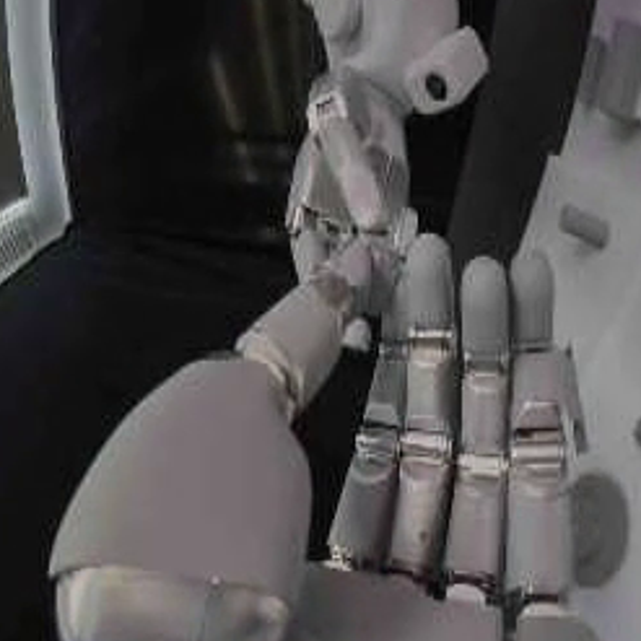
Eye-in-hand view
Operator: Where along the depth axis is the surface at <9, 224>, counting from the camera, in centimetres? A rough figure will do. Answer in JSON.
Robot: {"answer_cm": 106}
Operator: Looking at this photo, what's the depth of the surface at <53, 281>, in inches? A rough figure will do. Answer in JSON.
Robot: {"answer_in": 47}
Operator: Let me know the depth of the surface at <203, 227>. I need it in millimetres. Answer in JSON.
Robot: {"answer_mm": 1420}
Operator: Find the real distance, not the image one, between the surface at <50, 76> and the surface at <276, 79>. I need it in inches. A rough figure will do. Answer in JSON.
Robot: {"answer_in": 38}
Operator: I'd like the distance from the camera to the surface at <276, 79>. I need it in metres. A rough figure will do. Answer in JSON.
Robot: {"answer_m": 1.08}
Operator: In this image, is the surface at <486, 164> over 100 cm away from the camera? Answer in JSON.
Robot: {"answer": false}
